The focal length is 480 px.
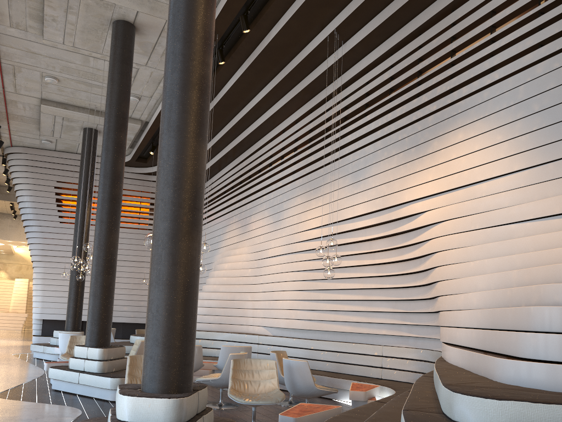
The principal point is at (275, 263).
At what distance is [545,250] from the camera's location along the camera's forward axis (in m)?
4.27

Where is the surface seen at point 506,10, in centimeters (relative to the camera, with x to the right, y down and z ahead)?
(254, -279, 533)

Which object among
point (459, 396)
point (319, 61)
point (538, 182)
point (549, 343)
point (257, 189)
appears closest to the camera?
point (459, 396)

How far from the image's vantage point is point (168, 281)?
350cm

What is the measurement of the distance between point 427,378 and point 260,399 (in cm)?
183

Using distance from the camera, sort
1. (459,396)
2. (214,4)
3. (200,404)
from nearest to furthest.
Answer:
(459,396) → (200,404) → (214,4)

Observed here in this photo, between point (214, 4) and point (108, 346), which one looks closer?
point (214, 4)

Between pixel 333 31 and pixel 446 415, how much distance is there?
6.22 metres

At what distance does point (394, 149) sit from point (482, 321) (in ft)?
10.6

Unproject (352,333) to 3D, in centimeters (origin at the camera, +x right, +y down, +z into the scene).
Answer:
(131, 119, 828)

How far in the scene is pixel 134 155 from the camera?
1466 cm

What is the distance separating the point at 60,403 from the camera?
6552 mm

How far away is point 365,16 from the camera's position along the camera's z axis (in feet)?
22.6

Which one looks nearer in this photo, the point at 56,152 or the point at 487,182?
the point at 487,182

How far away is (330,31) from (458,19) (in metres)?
2.00

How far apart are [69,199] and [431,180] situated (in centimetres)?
1254

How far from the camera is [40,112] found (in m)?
11.9

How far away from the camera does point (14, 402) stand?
21.2 ft

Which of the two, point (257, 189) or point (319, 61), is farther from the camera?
point (257, 189)

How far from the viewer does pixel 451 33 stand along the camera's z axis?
19.9 ft

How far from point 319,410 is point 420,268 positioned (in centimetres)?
260

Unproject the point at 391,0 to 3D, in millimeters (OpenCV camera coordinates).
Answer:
(1563, -3543, 6537)

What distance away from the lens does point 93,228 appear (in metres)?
15.4
